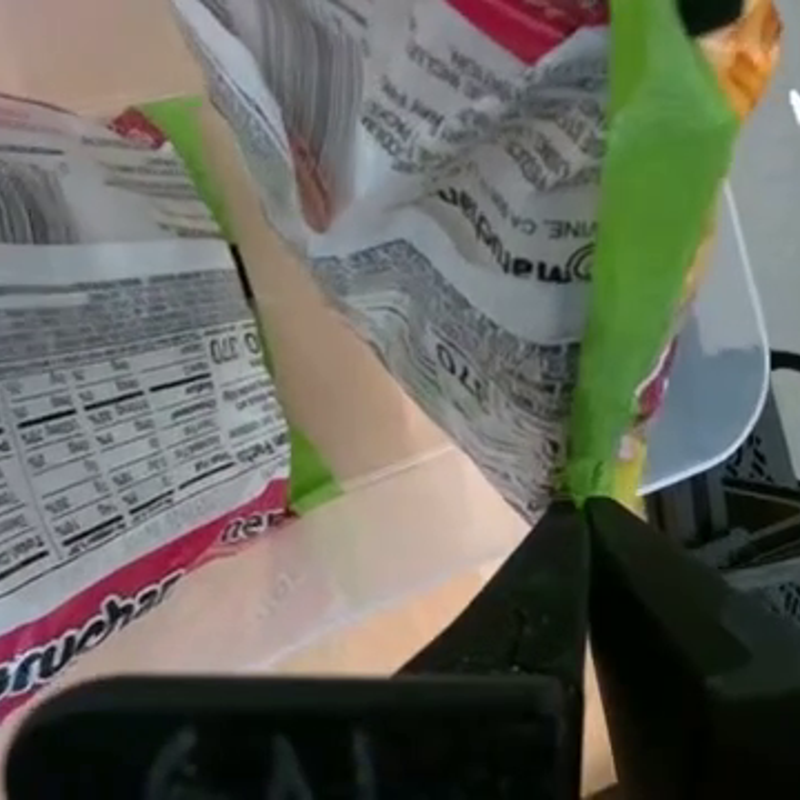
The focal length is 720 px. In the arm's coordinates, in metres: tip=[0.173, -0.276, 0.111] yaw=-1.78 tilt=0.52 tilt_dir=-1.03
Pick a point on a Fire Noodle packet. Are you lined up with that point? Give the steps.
Fire Noodle packet: at (43, 432)
Spot straight below the gripper: (393, 463)
Offset right in the picture ~ -0.079 m
Offset up in the picture ~ 0.014 m
Picture right, in the arm's axes = (cos(yaw), sin(yaw)) = (cos(-1.78), sin(-1.78)) = (-0.208, -0.978)
Picture up, in the arm's axes = (-sin(yaw), cos(yaw)) = (0.978, -0.208)
Move = offset right * picture right + offset up * picture up = -0.079 * (-0.208, -0.978) + 0.014 * (0.978, -0.208) = (0.030, 0.074) m
Goal = tip + move = (0.173, -0.276) + (0.030, 0.074) = (0.203, -0.202) m
Length of the move = sqrt(0.030**2 + 0.074**2) = 0.080 m
Lined up (within 0.02 m)? 0.080 >= 0.02, so no
